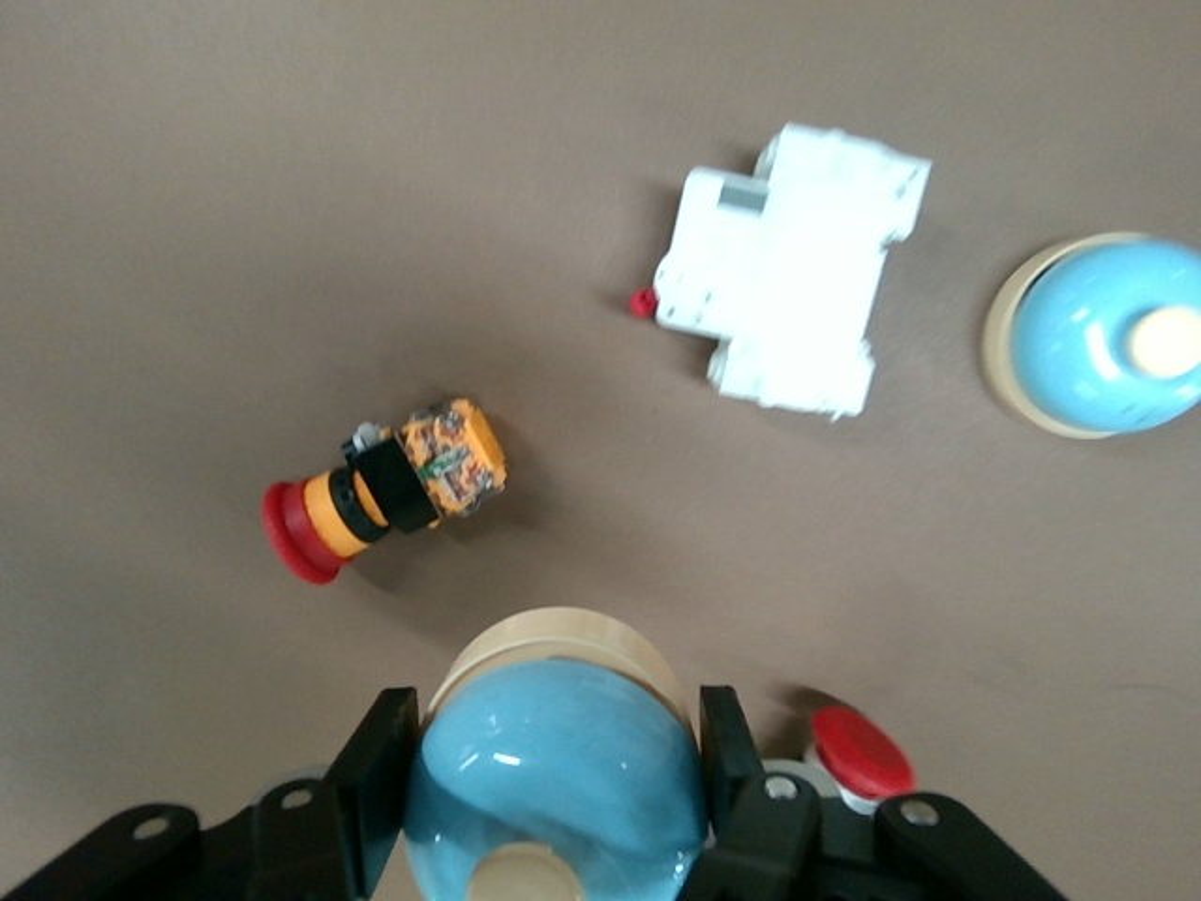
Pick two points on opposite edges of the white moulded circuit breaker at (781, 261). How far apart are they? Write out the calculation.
True size: about 7.7 cm
Edge pixels: (743, 396), (819, 129)
Size in the image = sqrt((819 - 743)^2 + (396 - 129)^2) = 278 px
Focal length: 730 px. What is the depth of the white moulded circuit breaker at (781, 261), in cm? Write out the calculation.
Distance from the camera = focal length * true size / size in the image = 730 * 7.7 / 278 = 20.2 cm
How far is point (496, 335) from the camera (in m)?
0.251
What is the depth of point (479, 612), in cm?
27.1
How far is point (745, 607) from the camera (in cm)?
26.5
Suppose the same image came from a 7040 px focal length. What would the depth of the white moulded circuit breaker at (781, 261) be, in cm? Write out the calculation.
Distance from the camera = focal length * true size / size in the image = 7040 * 7.7 / 278 = 195.0 cm
